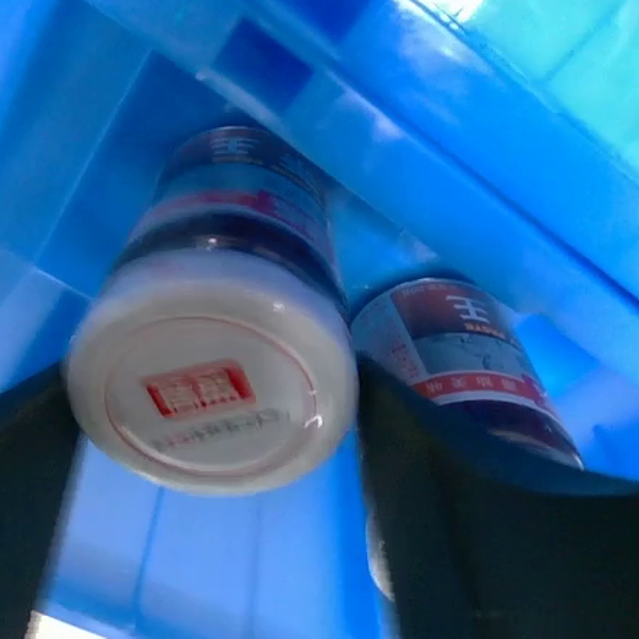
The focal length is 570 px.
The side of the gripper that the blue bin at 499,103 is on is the right.
